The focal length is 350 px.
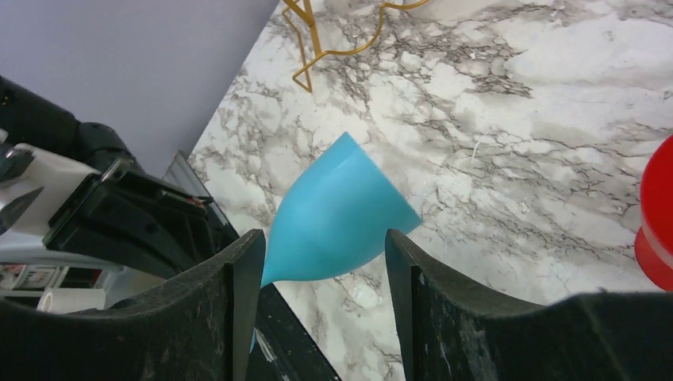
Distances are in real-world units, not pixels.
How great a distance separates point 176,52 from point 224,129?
0.577 ft

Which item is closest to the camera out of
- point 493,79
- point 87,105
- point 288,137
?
point 493,79

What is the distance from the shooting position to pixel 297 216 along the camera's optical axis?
0.729ft

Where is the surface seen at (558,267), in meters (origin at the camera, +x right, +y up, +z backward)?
(0.196, -0.066, -0.304)

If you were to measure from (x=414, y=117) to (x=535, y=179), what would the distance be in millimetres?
161

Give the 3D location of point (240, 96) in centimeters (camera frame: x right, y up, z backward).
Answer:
(-19.5, 19.2, -68.8)

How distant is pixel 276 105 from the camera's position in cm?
61.0

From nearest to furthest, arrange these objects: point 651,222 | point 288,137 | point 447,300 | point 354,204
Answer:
point 447,300, point 651,222, point 354,204, point 288,137

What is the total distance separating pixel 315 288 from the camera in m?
0.458

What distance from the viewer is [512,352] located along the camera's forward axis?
0.156 feet

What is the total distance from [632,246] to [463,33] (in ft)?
0.963

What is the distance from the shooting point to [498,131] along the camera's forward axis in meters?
0.367

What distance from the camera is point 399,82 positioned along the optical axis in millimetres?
462

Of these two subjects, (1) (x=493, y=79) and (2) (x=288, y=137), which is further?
(2) (x=288, y=137)

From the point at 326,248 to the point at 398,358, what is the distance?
0.219 metres

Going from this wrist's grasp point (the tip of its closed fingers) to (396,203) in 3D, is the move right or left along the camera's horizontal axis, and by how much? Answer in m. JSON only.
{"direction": "right", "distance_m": 0.041}

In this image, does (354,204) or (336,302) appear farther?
(336,302)

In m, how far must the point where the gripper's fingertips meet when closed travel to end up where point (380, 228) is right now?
0.076

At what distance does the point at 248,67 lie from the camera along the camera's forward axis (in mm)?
700

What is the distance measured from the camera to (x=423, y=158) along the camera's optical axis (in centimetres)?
41.2

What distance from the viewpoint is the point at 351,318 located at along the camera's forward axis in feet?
1.359

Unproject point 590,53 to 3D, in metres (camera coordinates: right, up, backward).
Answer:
(0.247, 0.136, -0.332)

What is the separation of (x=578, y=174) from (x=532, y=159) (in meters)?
0.041

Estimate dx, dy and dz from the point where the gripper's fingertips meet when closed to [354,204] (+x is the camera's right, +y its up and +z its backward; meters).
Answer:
(0.015, 0.012, -0.063)

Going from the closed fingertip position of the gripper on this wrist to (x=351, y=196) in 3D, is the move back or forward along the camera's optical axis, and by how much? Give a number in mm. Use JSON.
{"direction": "forward", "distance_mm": 62}

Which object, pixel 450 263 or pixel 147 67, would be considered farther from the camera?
pixel 147 67
